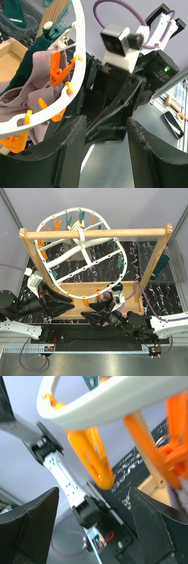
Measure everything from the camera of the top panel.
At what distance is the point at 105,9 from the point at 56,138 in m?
0.767

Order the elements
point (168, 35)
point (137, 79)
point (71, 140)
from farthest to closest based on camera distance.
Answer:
1. point (168, 35)
2. point (137, 79)
3. point (71, 140)

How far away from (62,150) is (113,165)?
593 millimetres

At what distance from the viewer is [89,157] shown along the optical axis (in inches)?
23.60

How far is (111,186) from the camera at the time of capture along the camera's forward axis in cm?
57.9

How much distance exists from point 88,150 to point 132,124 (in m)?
0.513

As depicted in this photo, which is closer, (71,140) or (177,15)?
(71,140)

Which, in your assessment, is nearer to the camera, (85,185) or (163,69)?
(163,69)

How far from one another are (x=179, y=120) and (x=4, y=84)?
2.813 ft

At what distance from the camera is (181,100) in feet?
3.611

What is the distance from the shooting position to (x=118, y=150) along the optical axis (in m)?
0.671

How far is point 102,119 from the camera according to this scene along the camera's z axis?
236mm

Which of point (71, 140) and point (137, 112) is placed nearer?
point (71, 140)

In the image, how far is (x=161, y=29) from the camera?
1.462 ft

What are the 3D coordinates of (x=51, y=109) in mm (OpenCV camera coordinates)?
(-40, 15, 177)

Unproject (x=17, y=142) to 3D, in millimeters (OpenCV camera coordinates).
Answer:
(-74, 47, 183)

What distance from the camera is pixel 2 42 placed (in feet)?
2.017

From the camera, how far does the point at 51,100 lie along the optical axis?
11.73 inches

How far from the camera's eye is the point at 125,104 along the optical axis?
243 mm

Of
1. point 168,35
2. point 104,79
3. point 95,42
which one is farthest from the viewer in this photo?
point 95,42

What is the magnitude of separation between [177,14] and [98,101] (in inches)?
22.86

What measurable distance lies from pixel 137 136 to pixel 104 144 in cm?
57.2

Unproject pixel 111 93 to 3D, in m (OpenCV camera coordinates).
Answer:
(0.028, -0.001, 0.287)
